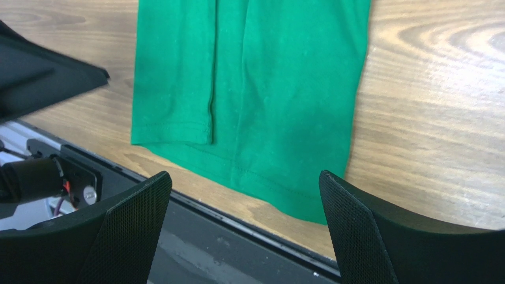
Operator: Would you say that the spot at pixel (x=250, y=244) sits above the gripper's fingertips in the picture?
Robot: No.
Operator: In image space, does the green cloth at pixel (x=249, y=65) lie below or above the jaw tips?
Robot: The green cloth at pixel (x=249, y=65) appears above the jaw tips in the image.
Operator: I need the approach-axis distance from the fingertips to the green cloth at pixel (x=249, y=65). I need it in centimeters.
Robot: The remaining forward travel before the fingers are even with the green cloth at pixel (x=249, y=65) is 12.5 centimeters.
